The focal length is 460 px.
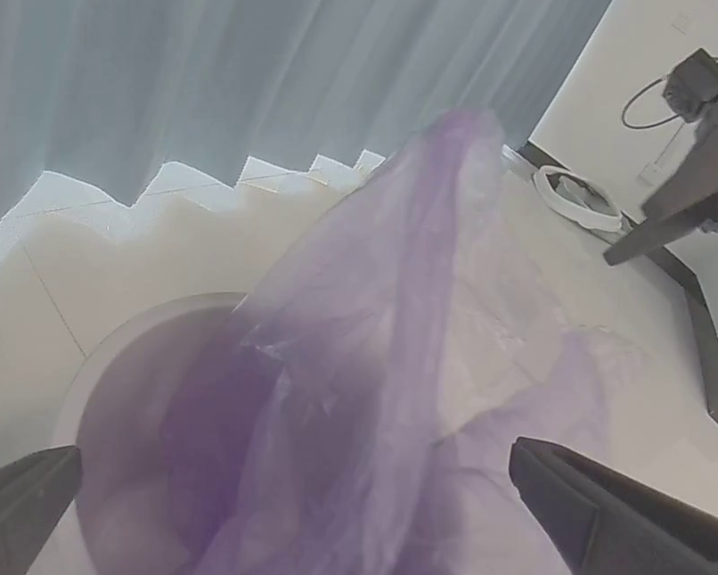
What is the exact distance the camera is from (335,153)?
101.6cm

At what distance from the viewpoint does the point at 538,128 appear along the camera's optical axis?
2081mm

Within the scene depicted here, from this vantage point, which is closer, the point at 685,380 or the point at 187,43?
the point at 187,43

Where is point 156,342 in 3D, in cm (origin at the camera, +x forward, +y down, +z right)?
(25.2, 3.4, -11.5)

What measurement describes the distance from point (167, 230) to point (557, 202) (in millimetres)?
1539

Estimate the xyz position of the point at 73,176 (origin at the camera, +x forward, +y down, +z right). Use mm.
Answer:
(560, -150, -400)

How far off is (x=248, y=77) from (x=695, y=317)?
1.869 m

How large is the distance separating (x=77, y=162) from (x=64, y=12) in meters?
0.216

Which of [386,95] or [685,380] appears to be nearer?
[386,95]

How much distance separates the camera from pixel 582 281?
1398 mm

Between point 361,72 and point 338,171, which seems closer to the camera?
point 361,72

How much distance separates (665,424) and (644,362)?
0.168 m

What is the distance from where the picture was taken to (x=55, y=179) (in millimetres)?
595

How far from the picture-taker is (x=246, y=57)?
621 mm

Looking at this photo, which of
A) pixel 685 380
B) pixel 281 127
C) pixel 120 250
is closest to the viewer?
pixel 120 250

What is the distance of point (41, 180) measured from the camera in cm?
57.7

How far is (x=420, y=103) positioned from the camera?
111.7cm

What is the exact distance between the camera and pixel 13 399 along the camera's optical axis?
1.226ft

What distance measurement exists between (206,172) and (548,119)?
1.831m

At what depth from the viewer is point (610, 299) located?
140.0cm

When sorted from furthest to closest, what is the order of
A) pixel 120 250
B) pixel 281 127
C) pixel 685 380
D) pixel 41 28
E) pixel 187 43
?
1. pixel 685 380
2. pixel 281 127
3. pixel 120 250
4. pixel 187 43
5. pixel 41 28

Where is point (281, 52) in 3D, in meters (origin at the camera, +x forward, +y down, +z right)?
(0.621, -0.346, -0.107)

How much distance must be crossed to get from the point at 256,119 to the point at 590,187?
1774 mm
